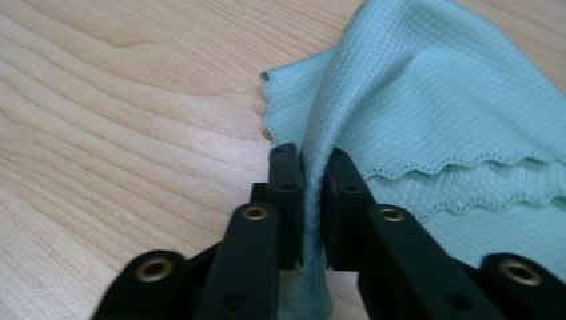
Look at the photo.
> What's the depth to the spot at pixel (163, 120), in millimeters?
Approximately 122 millimeters
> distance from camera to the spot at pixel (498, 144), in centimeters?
Approximately 11.0 centimeters
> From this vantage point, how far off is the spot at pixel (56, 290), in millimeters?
Approximately 91 millimeters
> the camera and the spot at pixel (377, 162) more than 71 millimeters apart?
Yes
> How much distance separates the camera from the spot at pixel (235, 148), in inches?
Approximately 4.7 inches
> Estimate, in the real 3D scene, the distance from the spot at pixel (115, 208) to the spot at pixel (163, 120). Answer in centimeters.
Approximately 4.0 centimeters
